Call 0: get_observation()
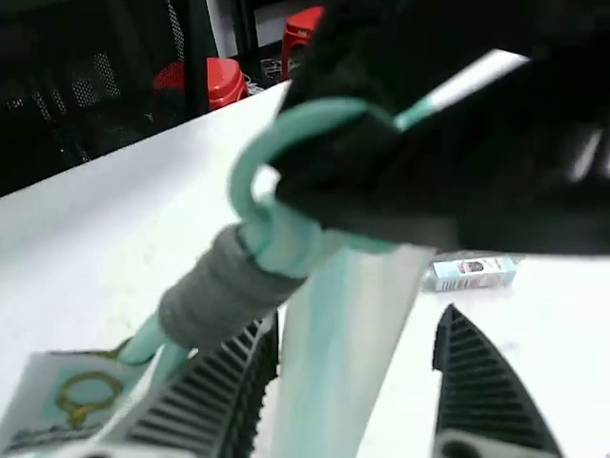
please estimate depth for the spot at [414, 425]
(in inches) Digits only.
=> 9.8
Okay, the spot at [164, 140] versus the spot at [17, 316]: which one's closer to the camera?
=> spot at [17, 316]
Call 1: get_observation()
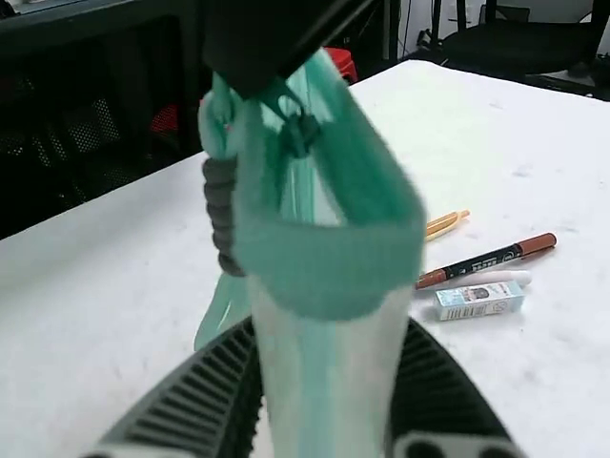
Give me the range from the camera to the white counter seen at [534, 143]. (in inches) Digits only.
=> 18.3
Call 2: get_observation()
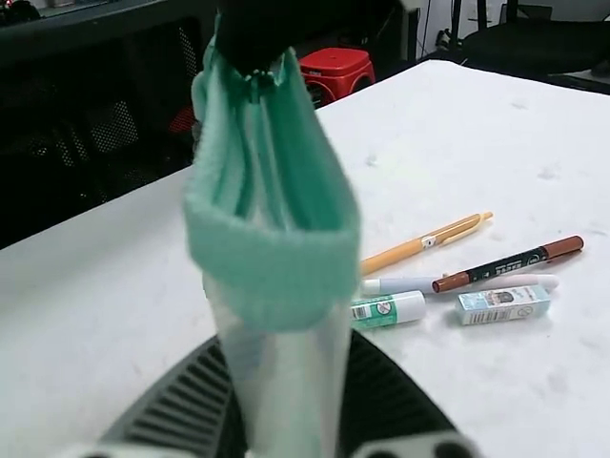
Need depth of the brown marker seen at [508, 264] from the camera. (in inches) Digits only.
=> 12.2
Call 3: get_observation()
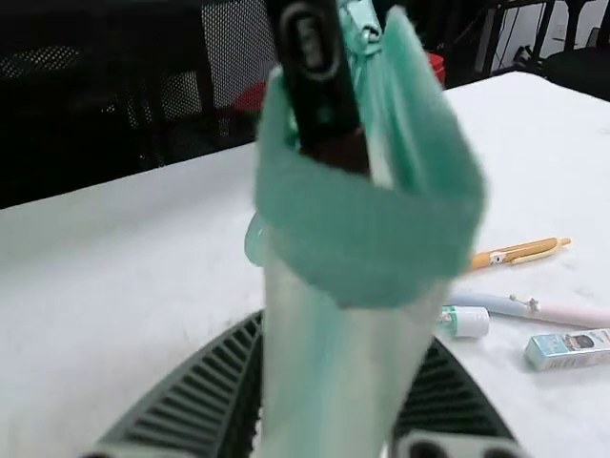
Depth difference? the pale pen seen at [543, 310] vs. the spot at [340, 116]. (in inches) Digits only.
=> 8.7
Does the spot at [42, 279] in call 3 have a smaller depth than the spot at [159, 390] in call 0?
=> Nope.
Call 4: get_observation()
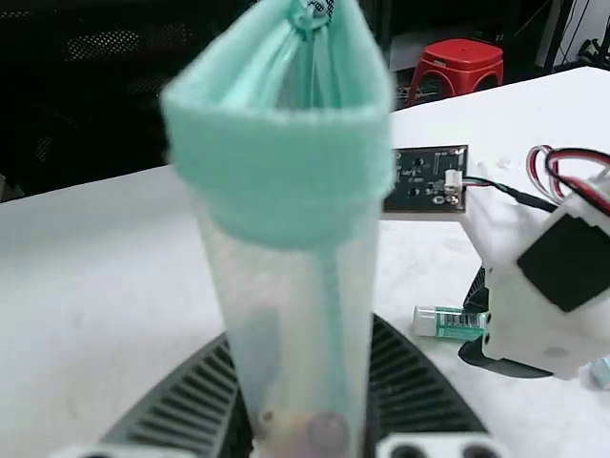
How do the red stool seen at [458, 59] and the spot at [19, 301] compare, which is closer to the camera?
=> spot at [19, 301]
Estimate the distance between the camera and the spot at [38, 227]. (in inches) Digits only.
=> 15.3
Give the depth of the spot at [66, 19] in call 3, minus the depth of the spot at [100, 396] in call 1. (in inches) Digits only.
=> 4.2
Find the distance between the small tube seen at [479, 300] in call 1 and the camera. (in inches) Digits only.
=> 11.6
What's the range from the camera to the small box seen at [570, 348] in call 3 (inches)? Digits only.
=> 10.4
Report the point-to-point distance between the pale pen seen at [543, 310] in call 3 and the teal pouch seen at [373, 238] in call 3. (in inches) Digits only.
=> 10.9
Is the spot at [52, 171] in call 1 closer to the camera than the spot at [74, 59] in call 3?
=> Nope.
